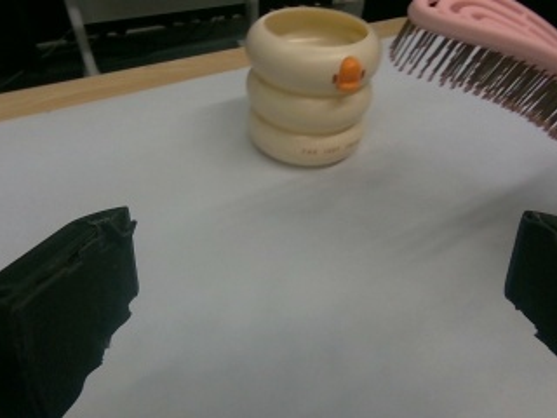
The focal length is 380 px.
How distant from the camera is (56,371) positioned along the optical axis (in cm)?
6.3

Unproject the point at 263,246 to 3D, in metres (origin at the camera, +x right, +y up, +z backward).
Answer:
(-0.010, -0.025, -0.256)

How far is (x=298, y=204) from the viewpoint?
0.286 metres

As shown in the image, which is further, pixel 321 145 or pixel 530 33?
pixel 321 145

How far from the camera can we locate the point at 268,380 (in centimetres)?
19.4

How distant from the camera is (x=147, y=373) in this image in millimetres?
194

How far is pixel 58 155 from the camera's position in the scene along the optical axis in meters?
0.313

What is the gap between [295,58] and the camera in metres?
0.253

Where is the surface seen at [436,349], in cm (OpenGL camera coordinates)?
(8.9, -7.9, -21.0)

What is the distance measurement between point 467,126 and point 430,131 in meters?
0.043

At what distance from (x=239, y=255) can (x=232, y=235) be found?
18 millimetres

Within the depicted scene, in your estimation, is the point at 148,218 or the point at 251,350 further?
the point at 148,218

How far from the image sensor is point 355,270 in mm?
245

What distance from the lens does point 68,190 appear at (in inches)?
11.23

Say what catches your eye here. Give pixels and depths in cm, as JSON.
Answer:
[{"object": "bristles", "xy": [517, 86], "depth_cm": 15.2}]

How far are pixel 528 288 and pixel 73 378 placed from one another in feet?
0.306

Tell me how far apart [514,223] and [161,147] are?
0.292 metres

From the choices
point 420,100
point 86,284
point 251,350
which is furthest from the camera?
point 420,100
